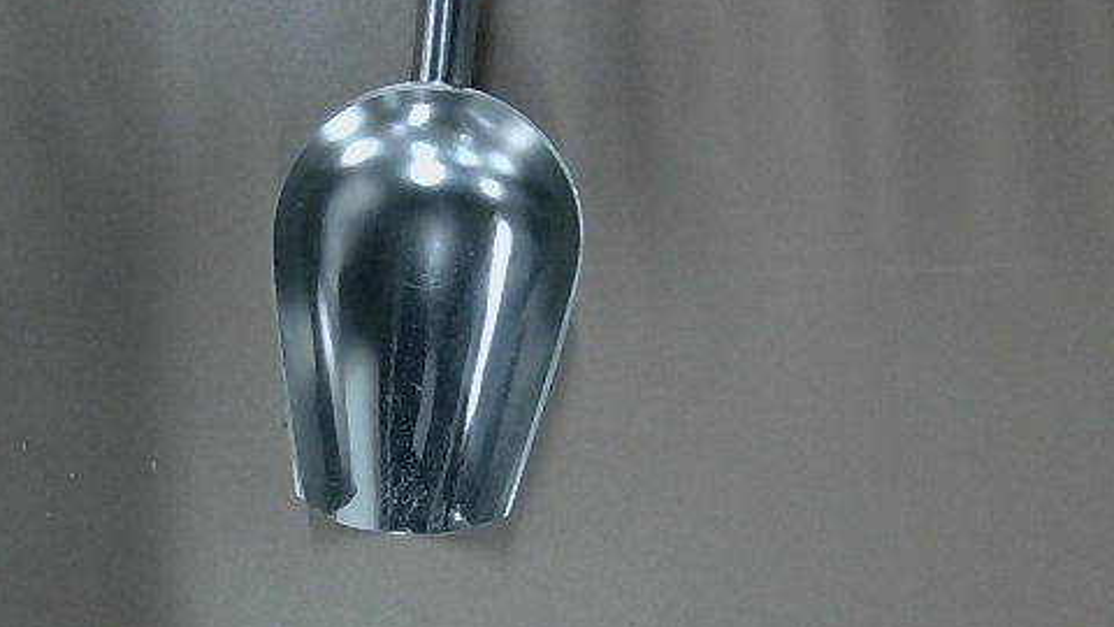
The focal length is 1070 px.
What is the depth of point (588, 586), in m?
0.37
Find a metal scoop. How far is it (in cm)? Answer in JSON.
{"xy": [425, 221], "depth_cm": 33.1}
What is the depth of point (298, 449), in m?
0.35
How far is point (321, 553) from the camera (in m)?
0.37
